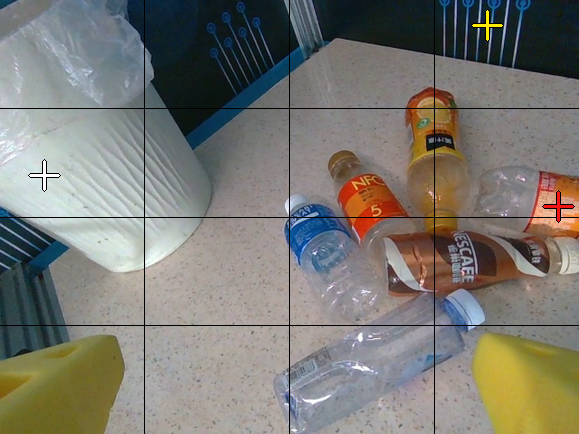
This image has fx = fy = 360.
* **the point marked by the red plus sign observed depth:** 0.301 metres.
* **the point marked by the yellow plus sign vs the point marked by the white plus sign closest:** The point marked by the white plus sign.
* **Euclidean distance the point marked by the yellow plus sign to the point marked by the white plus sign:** 0.590 metres.
